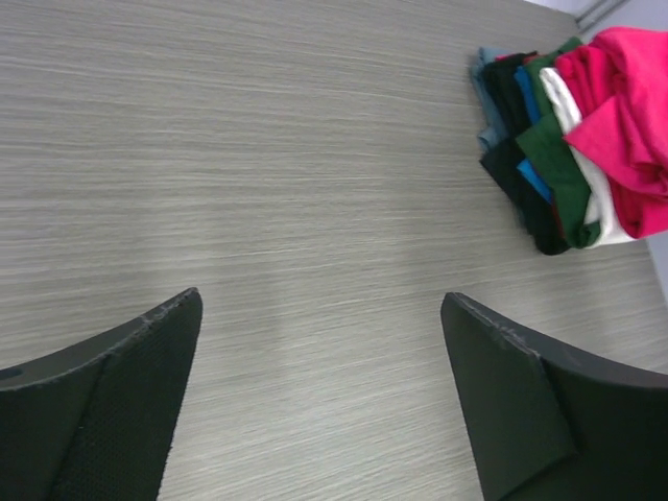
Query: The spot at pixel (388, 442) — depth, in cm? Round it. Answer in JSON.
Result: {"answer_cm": 35}
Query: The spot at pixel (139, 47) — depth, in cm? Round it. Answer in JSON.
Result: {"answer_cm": 35}
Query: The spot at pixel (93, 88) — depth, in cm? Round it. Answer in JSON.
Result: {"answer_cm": 32}
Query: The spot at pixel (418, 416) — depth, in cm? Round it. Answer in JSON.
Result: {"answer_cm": 37}
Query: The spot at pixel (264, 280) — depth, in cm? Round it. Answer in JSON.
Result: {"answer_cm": 34}
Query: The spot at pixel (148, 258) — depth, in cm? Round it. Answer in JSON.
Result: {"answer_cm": 31}
